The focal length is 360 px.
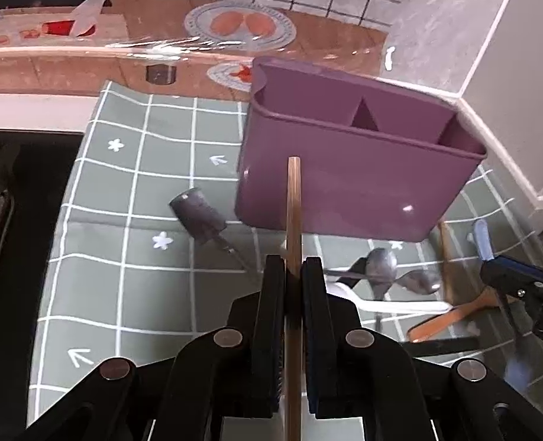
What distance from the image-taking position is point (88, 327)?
204mm

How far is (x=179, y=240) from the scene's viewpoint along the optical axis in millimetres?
268

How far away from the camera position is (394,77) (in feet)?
1.344

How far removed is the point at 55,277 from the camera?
0.712ft

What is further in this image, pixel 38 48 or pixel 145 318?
pixel 38 48

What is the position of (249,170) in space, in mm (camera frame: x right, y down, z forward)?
(-15, -35, 253)

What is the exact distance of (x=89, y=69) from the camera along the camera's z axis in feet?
1.085

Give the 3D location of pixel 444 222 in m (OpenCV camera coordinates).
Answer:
(0.178, 0.006, 0.347)

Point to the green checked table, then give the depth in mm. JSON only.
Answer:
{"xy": [135, 245], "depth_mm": 255}

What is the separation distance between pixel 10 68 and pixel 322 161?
0.358m

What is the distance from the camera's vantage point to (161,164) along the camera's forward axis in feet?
1.025

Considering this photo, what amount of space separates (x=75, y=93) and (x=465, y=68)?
49.2cm

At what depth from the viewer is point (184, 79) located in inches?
14.33

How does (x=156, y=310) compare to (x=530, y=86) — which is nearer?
(x=156, y=310)

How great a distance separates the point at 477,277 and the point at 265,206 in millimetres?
215

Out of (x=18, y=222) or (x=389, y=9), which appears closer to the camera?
(x=18, y=222)

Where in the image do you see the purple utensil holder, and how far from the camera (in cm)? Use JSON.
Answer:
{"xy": [348, 161], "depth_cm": 24.3}

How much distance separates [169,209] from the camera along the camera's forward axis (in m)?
0.284

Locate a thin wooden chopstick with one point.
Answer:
(292, 220)

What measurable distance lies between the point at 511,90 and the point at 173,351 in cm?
44.4
